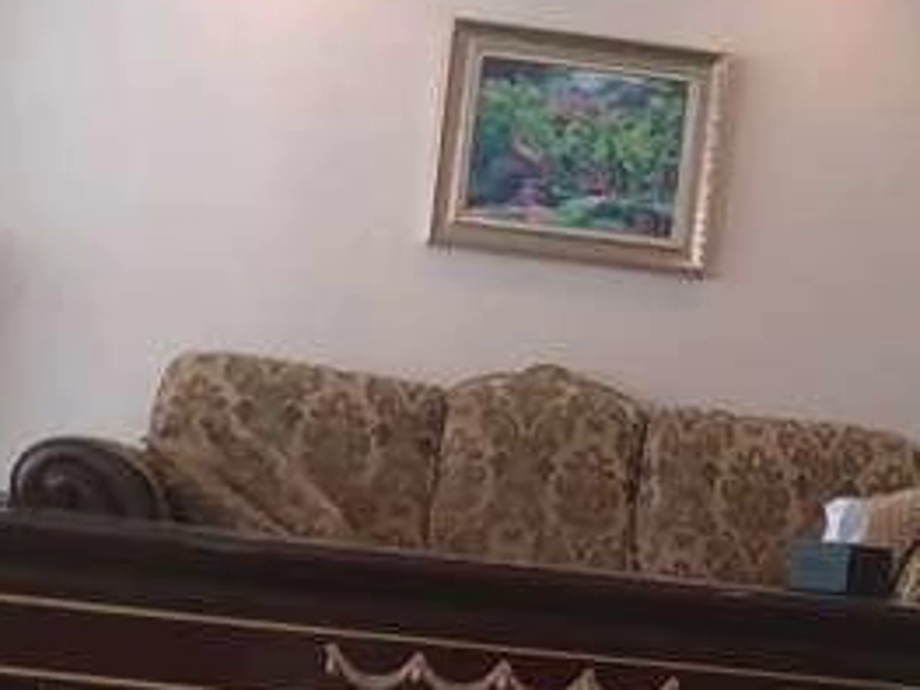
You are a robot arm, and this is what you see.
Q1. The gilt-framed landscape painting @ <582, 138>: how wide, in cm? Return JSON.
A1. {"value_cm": 79}

